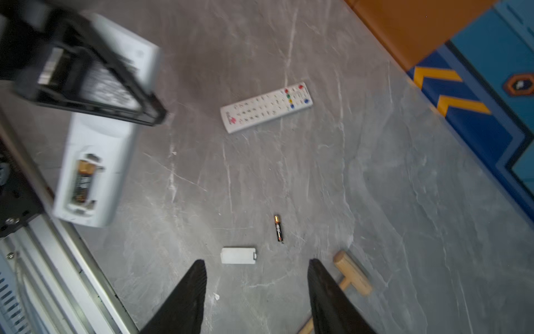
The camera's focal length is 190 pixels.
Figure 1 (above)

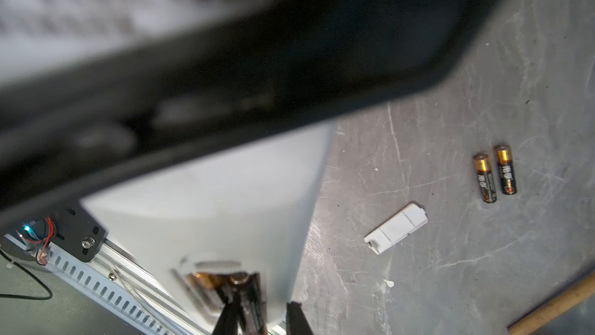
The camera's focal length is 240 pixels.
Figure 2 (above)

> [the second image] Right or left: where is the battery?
right
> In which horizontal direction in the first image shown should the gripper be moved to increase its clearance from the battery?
right
